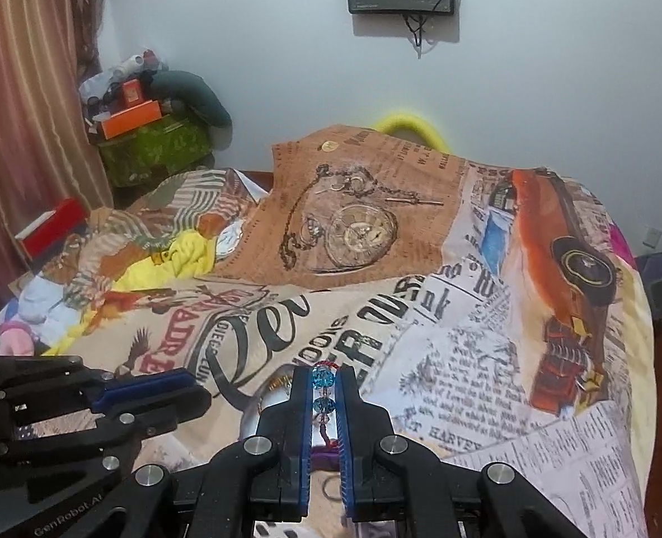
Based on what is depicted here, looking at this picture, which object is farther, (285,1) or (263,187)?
(285,1)

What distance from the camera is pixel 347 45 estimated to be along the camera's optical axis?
1.20 m

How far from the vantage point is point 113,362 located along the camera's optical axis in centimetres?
33.1

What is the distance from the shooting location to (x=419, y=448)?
7.4 centimetres

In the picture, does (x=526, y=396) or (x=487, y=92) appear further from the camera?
(x=487, y=92)

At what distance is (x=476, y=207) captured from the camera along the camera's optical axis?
1.940 feet

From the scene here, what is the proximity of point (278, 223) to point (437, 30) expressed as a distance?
40.39 inches

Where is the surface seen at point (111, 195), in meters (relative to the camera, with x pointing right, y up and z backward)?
(-1.194, 0.427, -1.587)

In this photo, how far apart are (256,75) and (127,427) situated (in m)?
1.64

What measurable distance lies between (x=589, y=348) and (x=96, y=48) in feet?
8.24

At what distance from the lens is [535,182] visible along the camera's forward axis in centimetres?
63.9

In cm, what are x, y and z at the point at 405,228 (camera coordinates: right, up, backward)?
(12.2, 6.8, -55.9)

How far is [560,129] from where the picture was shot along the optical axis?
1.04 m

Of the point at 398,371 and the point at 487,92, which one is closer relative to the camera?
the point at 398,371

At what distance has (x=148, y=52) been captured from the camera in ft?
4.32

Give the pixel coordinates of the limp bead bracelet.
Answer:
[323, 379]

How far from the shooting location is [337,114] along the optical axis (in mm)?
1410

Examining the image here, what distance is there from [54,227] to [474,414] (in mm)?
1313
